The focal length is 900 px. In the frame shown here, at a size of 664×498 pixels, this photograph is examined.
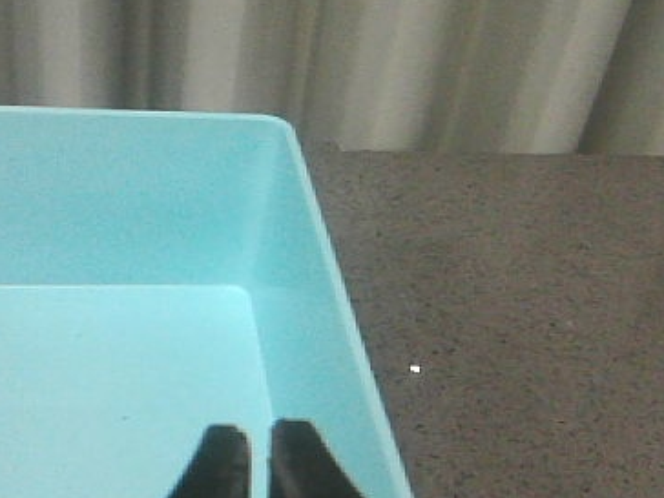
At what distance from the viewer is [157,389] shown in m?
0.41

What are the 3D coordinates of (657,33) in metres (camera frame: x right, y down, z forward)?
(0.220, -0.146, 0.642)

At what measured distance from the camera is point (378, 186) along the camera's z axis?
60.8 cm

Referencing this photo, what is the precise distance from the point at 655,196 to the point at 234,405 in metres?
0.38

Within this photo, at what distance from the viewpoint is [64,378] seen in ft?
1.34

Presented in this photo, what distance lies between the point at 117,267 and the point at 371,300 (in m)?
0.14

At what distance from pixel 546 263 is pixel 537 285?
0.03m

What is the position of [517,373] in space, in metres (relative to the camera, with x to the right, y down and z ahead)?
(0.095, 0.064, 0.474)

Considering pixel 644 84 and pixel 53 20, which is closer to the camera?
pixel 53 20

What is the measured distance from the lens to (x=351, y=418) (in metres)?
0.30

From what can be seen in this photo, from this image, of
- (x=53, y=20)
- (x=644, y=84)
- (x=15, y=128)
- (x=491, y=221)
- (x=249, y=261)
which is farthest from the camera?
(x=644, y=84)

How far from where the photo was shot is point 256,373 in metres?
0.43

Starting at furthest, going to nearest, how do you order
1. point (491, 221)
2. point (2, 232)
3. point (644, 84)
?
point (644, 84) > point (491, 221) > point (2, 232)

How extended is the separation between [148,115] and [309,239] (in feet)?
0.34

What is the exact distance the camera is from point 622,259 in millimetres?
581

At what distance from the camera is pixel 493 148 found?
684mm

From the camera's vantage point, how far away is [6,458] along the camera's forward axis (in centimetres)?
36.5

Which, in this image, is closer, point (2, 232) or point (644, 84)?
point (2, 232)

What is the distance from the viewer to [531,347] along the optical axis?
0.49 meters

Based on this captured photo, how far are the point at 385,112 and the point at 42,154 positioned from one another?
11.59 inches

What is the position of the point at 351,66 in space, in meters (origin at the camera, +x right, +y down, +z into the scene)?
(0.013, -0.124, 0.621)

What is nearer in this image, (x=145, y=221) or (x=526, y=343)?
(x=145, y=221)

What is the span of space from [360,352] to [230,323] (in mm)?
163
